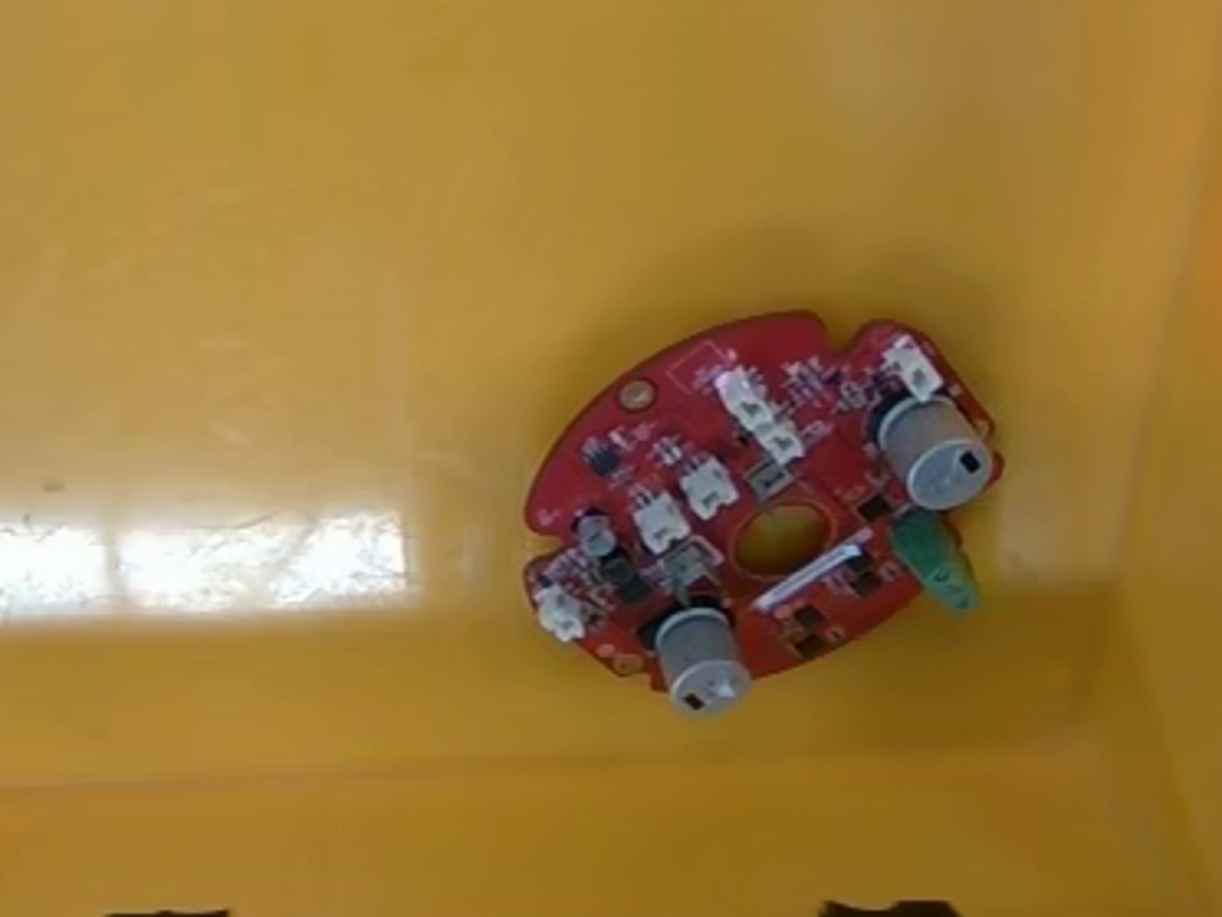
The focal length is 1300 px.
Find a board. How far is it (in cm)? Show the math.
Location: (757, 507)
Edge pixels: (530, 599), (980, 407)
Apparent size = sqrt((980 - 530)^2 + (599 - 407)^2) = 489 px
Physical size ≈ 9.3 cm
Distance = focal length * physical size / apparent size = 1300 * 9.3 / 489 = 24.7 cm
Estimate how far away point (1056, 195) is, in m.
0.234
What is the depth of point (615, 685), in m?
0.279
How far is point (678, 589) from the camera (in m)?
0.254
